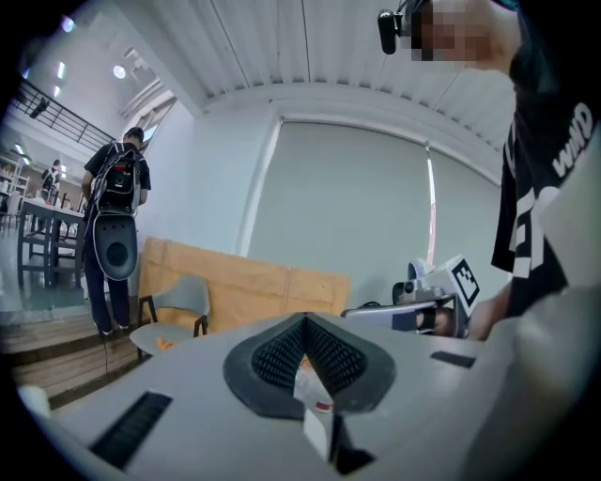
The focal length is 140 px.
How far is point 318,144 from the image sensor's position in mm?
1269

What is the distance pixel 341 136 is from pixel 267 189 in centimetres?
95.7

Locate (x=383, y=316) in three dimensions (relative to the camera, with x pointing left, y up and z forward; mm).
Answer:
(-87, -80, 128)

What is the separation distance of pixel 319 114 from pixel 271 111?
51.7cm

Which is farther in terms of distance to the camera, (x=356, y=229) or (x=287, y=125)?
(x=287, y=125)

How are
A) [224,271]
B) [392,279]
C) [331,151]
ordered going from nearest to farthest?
[224,271] < [392,279] < [331,151]

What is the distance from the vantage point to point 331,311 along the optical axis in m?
0.897

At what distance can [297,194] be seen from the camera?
123.1 cm

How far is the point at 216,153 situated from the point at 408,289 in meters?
1.720

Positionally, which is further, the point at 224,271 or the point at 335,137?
the point at 335,137

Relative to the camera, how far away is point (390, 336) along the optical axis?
6.8 centimetres

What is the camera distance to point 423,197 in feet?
3.749

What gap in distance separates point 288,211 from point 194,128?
1744 mm

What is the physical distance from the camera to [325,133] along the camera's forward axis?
1.276m

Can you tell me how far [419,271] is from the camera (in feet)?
2.573

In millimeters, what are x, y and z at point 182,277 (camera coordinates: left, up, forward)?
(960, -294, 927)

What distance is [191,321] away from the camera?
3.020 feet

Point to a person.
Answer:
(96, 291)
